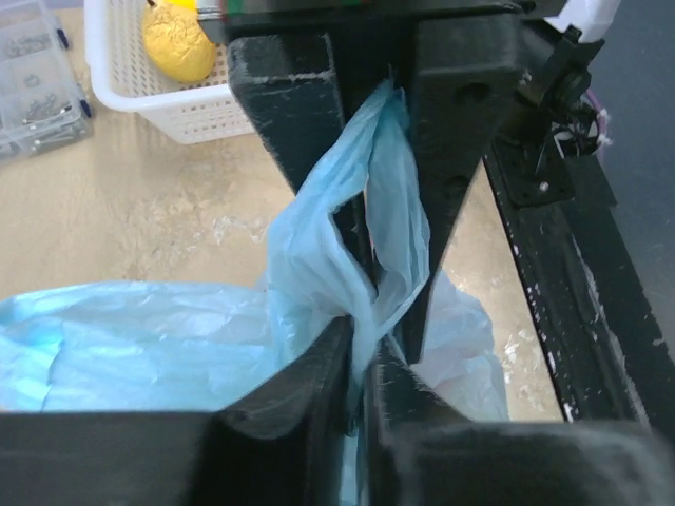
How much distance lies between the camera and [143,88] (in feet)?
1.571

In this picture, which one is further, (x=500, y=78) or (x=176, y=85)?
(x=176, y=85)

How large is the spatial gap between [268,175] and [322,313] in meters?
0.379

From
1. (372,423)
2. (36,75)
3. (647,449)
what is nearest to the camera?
(647,449)

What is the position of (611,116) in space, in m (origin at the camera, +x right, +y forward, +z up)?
(0.320, 0.500, 0.160)

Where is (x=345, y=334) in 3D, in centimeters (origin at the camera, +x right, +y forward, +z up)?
(0.2, 12.6, -2.3)

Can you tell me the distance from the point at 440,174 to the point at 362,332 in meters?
0.047

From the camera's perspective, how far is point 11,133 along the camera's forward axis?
0.484 metres

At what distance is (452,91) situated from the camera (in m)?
0.093

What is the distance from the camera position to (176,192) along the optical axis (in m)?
0.486

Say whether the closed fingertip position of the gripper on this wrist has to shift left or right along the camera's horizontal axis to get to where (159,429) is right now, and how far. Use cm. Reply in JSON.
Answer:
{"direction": "left", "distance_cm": 2.0}

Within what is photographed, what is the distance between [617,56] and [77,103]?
2.079 ft

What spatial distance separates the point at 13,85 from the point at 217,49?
213mm

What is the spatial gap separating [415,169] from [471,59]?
0.034 meters

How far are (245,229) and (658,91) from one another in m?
0.515

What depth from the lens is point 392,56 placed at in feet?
0.332

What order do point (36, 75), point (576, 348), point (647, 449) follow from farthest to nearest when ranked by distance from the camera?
point (36, 75) > point (576, 348) > point (647, 449)

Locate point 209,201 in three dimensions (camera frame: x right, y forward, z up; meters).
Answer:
(-0.130, 0.479, 0.052)

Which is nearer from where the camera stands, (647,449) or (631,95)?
(647,449)

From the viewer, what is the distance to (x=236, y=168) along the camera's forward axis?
0.496 meters

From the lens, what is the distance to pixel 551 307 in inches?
16.19

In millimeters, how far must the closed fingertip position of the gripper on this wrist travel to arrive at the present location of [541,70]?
332

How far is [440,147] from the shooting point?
0.109m

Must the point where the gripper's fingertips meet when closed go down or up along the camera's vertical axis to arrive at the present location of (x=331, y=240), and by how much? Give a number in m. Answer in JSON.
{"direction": "up", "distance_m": 0.029}

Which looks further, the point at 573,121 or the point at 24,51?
the point at 24,51

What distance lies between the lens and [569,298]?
41.2 cm

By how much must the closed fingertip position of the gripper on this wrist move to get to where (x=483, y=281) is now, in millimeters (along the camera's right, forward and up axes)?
(136, 281, -3)
